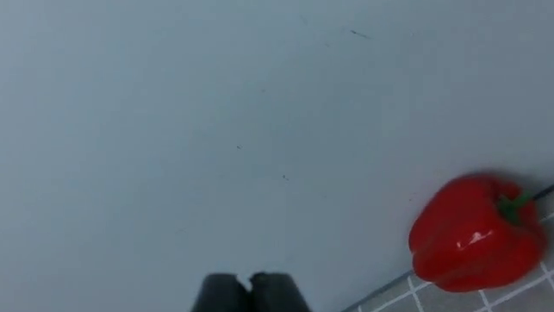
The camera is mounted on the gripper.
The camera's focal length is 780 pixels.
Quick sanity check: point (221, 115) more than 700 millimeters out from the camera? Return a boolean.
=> False
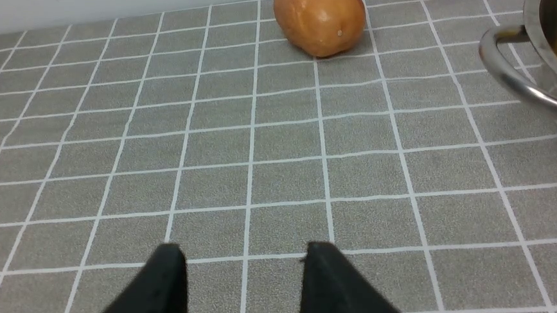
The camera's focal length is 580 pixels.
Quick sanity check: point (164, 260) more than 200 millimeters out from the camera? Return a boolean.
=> False
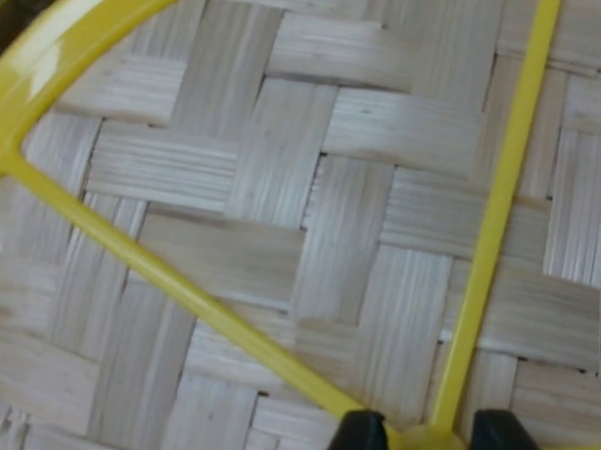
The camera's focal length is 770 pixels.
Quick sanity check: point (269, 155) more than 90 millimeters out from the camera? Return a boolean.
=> True
